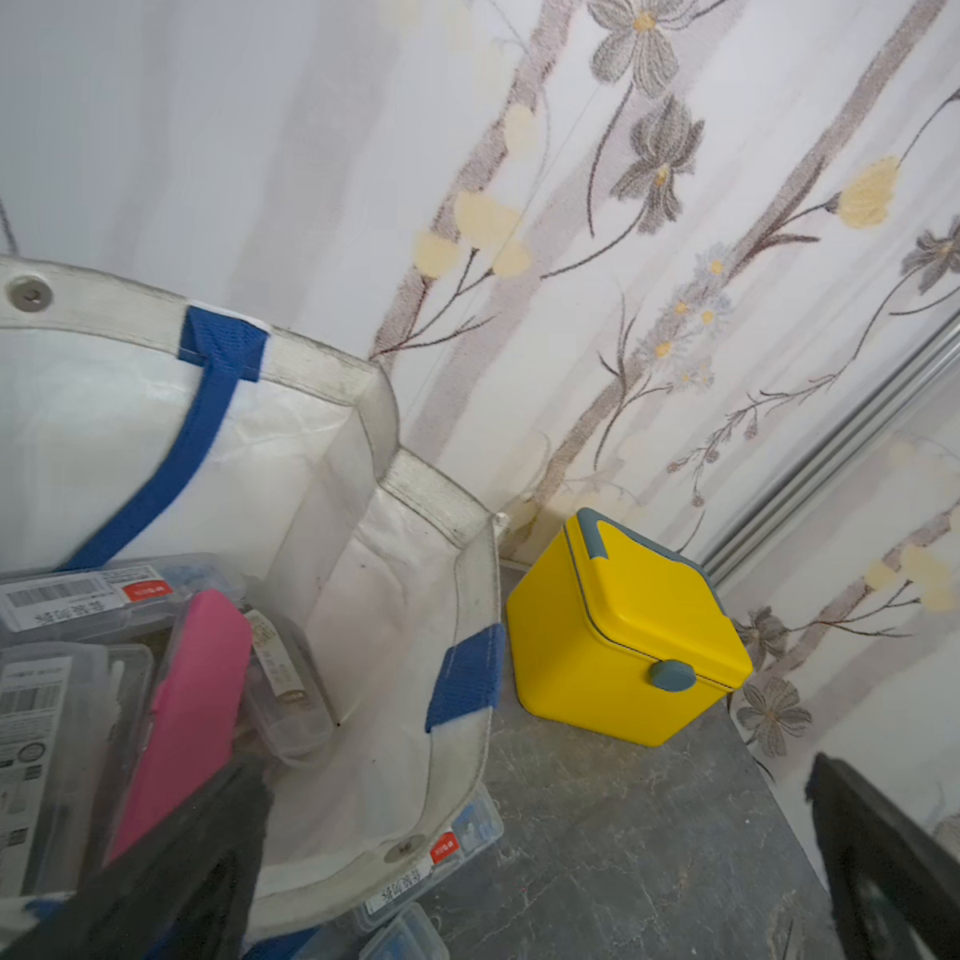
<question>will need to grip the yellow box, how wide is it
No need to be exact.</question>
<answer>9 inches</answer>
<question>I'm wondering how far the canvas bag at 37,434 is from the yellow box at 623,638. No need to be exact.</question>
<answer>16 inches</answer>
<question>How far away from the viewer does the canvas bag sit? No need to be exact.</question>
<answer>10 inches</answer>
